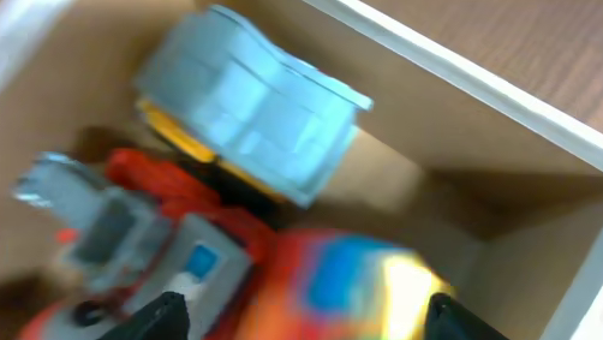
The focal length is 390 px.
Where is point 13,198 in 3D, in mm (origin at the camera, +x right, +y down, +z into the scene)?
(-124, 12, 166)

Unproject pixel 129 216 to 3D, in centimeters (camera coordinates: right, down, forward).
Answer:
(-5.8, 1.6, 13.1)

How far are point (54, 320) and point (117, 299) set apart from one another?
2.2 centimetres

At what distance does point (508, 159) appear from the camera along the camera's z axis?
0.438 ft

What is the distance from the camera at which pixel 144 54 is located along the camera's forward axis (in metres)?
0.187

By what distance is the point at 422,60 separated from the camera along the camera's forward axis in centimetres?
11.3

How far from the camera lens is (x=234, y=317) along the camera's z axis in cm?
13.8

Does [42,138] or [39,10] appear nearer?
[39,10]

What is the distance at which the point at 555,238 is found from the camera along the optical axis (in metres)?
0.130

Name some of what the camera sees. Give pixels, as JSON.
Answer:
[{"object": "yellow underside", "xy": [179, 131]}]

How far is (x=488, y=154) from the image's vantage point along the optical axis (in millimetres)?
140

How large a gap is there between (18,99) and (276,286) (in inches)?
4.66

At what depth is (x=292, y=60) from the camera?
0.144 m

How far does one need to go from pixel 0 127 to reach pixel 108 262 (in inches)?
2.70

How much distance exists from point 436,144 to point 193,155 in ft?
0.332

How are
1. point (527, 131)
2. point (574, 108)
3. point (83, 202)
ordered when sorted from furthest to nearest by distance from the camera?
point (574, 108), point (83, 202), point (527, 131)

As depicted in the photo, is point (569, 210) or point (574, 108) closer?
point (569, 210)

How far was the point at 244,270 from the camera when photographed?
5.25 inches
